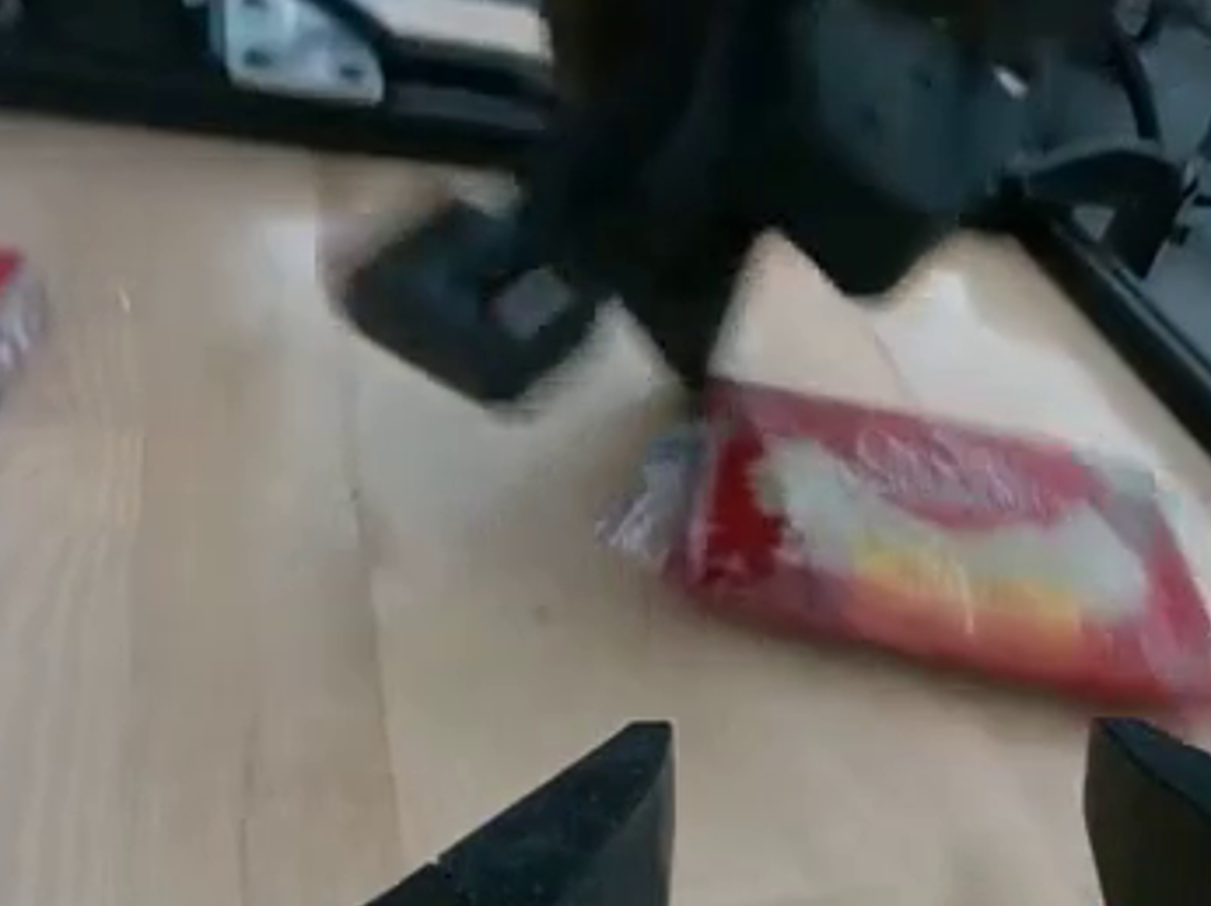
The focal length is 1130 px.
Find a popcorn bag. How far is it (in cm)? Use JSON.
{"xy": [953, 543], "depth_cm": 29.1}
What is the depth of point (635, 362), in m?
0.348
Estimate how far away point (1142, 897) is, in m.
0.093
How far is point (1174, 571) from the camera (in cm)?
31.6
